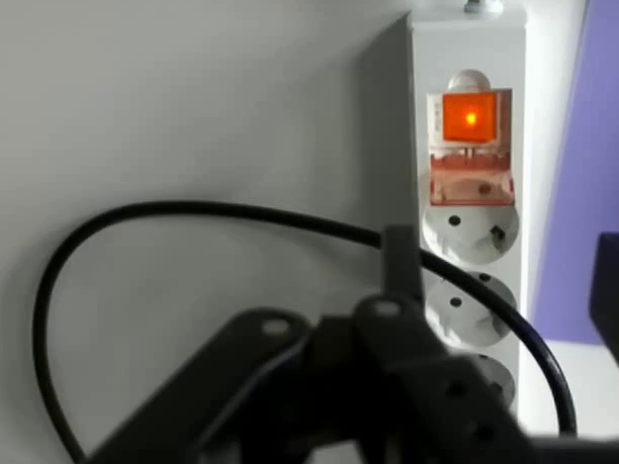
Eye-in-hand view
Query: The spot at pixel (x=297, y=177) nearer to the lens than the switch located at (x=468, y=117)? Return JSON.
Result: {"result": false}
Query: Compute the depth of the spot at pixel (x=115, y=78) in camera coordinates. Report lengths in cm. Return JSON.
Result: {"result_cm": 35.3}
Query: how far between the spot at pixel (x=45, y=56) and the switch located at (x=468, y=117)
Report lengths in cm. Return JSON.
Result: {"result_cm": 20.1}
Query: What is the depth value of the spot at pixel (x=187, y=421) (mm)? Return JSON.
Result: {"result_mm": 99}
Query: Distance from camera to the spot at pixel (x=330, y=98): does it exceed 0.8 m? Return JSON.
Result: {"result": false}
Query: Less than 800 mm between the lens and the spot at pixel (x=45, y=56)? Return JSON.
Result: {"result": true}
